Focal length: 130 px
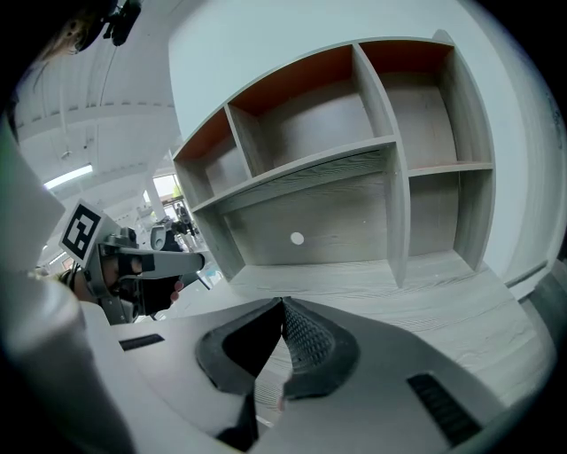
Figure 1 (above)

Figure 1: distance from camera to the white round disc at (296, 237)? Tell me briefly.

Roughly 19.1 inches from the viewpoint.

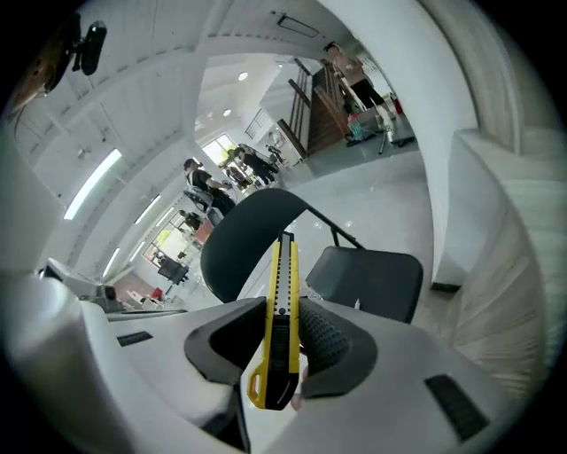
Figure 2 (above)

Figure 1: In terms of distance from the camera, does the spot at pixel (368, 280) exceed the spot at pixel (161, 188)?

nope

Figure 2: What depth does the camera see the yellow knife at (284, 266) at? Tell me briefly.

4.7 inches from the camera.

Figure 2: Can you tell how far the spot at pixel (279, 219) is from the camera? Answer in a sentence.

The depth is 18.4 inches.

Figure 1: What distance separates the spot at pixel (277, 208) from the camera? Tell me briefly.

Roughly 18.1 inches from the viewpoint.

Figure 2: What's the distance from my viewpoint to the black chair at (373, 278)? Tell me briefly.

Depth: 14.2 inches.

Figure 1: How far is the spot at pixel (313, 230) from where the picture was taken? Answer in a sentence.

That's 17.6 inches.

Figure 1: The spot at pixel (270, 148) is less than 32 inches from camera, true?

yep

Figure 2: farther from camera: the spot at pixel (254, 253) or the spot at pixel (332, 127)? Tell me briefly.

the spot at pixel (332, 127)

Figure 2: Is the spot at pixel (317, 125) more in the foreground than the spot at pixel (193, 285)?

nope

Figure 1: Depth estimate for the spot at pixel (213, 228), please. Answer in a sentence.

The spot at pixel (213, 228) sits about 20.3 inches away.

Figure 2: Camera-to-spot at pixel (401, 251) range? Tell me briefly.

Looks like 29.0 inches.

